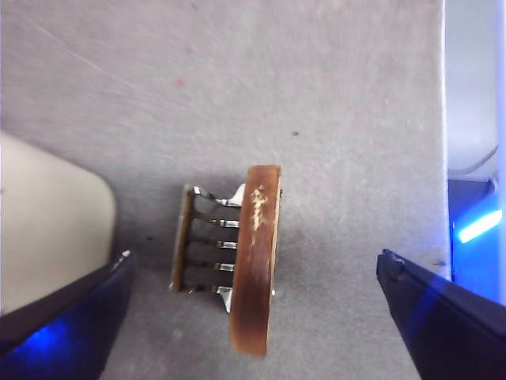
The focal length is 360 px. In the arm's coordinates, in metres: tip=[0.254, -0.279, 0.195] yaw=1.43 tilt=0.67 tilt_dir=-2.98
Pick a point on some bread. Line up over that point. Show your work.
Bread: at (257, 262)
Going straight down, the gripper lands at: (278, 269)
Offset right in the image ≈ -0.010 m
Offset up in the image ≈ 0.004 m
Image right, in the arm's axes = (cos(yaw), sin(yaw)) = (cos(1.43), sin(1.43)) = (0.140, 0.990)
Image up, in the arm's axes = (-sin(yaw), cos(yaw)) = (-0.990, 0.140)
Move = offset right · image right + offset up · image up = -0.010 · (0.140, 0.990) + 0.004 · (-0.990, 0.140) = (-0.005, -0.009) m
Goal = tip + move = (0.254, -0.279) + (-0.005, -0.009) = (0.249, -0.288) m
Length of the move = √((-0.005)² + (-0.009)²) = 0.010 m
Lined up before the move (within 0.02 m)? 0.010 < 0.02, so yes
